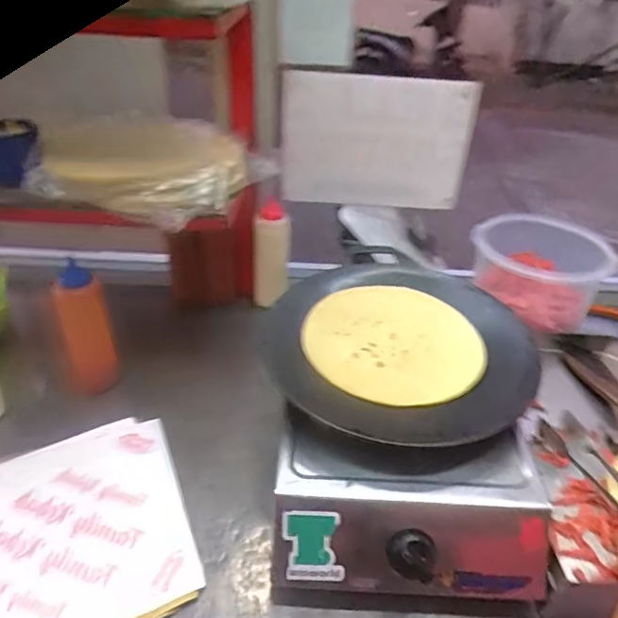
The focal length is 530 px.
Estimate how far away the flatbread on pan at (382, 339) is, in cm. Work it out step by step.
Edges: (300, 346), (486, 346)
Actual size ≈ 23.5 cm
Size in the image = 486 - 300 = 186 px
Depth = focal length · actual size / size in the image = 530 · 23.5 / 186 = 67.0 cm
